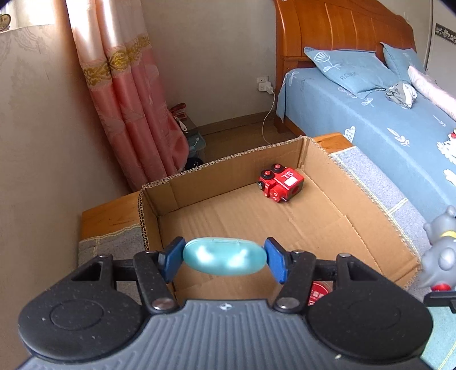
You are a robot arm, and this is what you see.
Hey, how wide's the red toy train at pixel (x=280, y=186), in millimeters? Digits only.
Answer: 62
